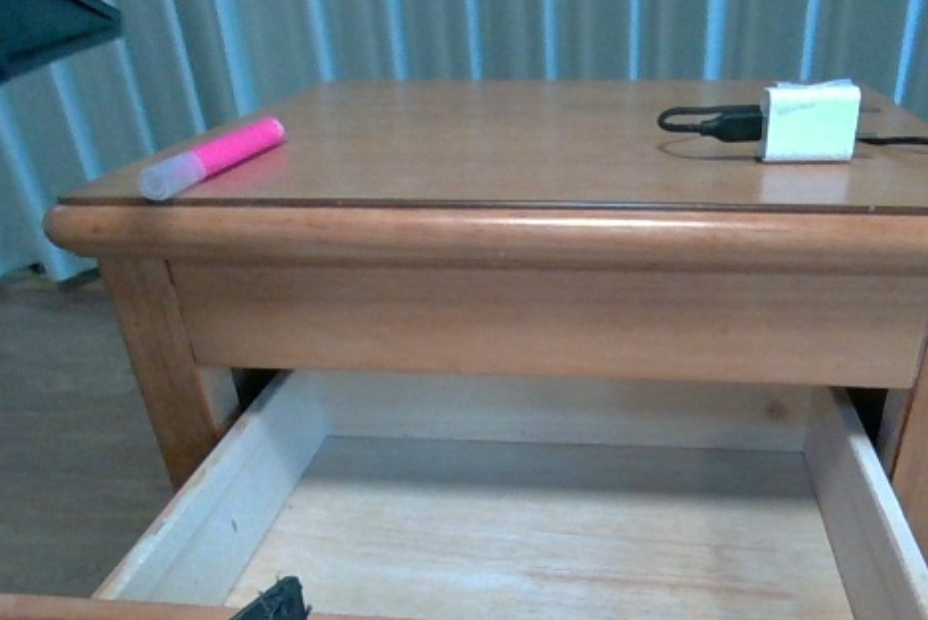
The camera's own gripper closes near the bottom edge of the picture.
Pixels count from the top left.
* **forward fingertip travel left to the white charger block:** 35.8 centimetres
* **tool tip to the drawer seen at (636, 601) along axis:** 23.1 centimetres
* **the drawer seen at (636, 601) alignment move from the gripper axis:** right: 3.5 centimetres, then down: 21.5 centimetres
* **wrist-cam fingertip alignment to the white charger block:** right: 12.7 centimetres, then up: 0.1 centimetres
* **the pink marker fingertip range:** 37.2 centimetres
